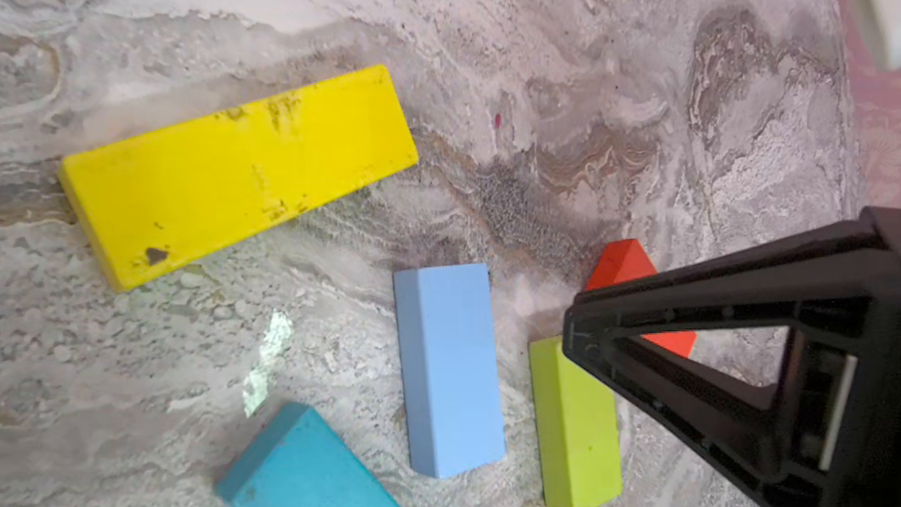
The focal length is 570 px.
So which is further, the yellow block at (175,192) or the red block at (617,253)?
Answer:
the red block
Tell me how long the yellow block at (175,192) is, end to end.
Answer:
about 0.089 m
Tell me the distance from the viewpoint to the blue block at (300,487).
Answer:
about 0.146 m
